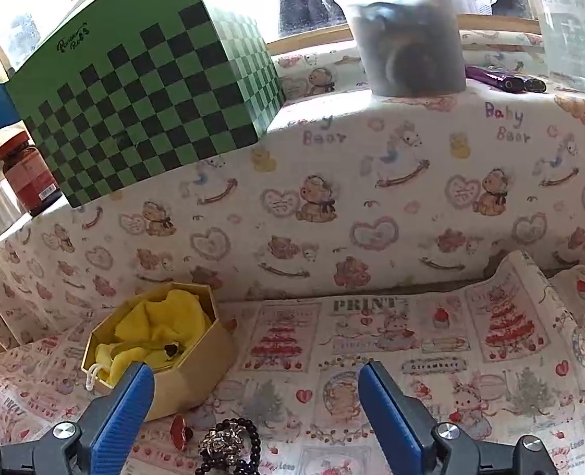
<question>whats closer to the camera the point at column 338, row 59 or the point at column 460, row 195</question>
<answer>the point at column 460, row 195</answer>
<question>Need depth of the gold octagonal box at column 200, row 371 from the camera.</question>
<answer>0.196 metres</answer>
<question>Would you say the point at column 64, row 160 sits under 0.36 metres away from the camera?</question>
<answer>yes</answer>
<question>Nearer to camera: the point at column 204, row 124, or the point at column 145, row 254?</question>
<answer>the point at column 204, row 124</answer>
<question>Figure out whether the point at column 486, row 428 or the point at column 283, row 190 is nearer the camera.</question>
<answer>the point at column 486, row 428</answer>
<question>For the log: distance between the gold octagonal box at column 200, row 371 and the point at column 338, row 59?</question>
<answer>0.288 metres</answer>
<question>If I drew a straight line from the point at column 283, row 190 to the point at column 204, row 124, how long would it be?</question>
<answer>0.073 metres</answer>
